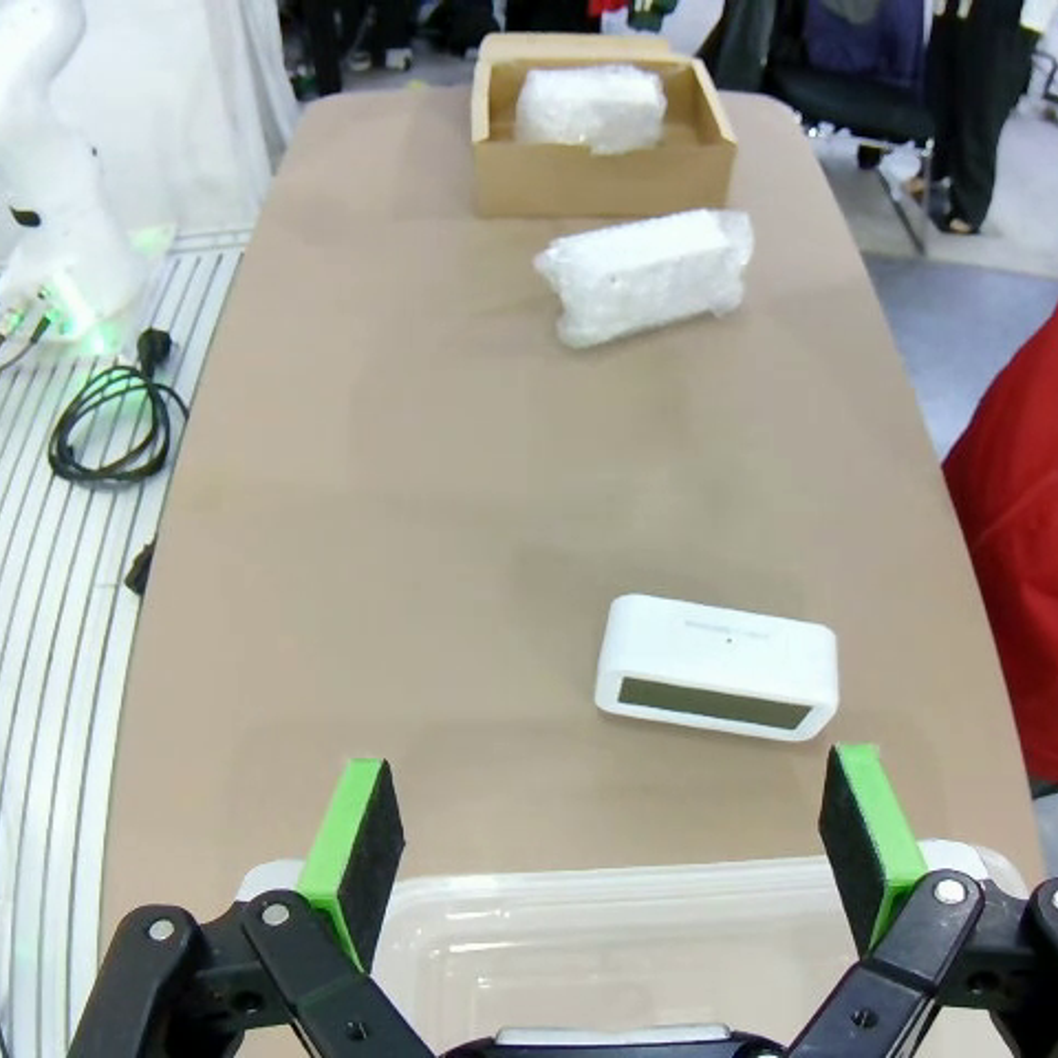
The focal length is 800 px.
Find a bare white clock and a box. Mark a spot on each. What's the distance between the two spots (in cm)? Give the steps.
Bare white clock: pixel (719, 664), depth: about 42.9 cm
Box: pixel (598, 155), depth: about 67.1 cm
Difference in the image plane: about 42.5 cm
Depth difference = 67.1 - 42.9 = 24.2 cm
Distance = sqrt(difference in the image plane^2 + depth difference^2) = sqrt(42.5^2 + 24.2^2) = 48.9 cm
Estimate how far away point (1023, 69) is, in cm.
176.4
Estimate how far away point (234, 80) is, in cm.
162.0
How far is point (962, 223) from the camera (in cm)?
224.8
